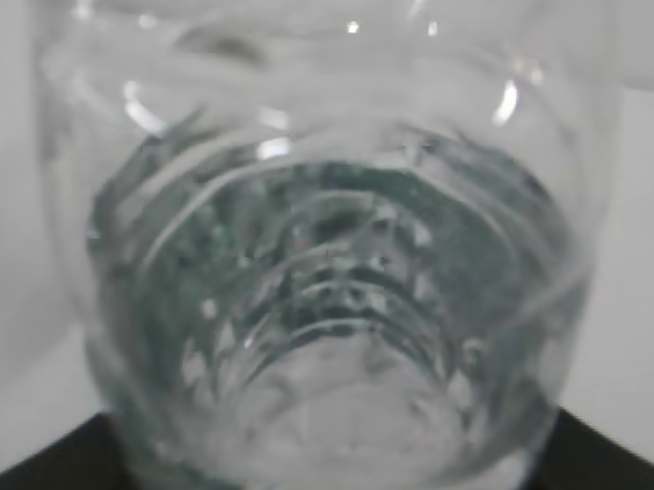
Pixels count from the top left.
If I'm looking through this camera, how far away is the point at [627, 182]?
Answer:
0.36 m
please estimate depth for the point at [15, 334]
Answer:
0.26 m
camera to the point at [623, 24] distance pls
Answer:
0.42 m
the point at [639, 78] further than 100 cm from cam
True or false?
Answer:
False
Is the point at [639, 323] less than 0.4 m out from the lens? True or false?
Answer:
True
